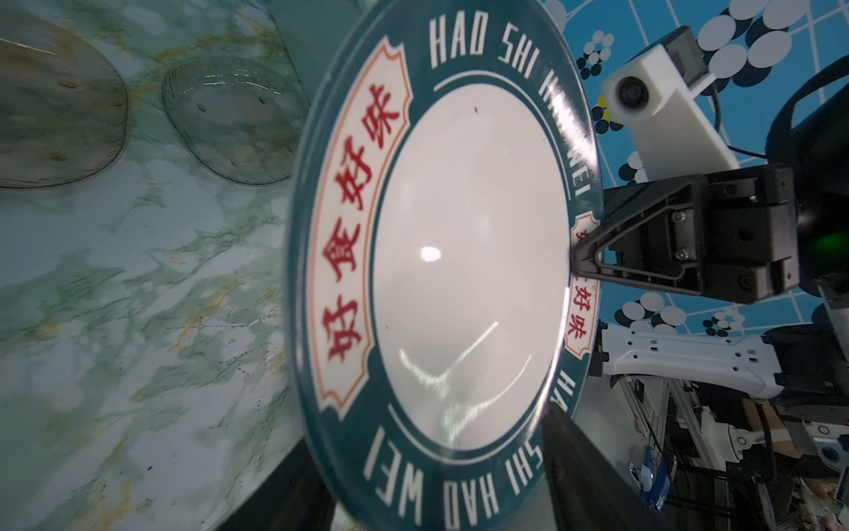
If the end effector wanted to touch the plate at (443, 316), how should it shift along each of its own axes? right 0.2 centimetres, up 2.0 centimetres and forward 2.3 centimetres
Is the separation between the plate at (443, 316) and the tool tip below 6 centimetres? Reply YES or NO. YES
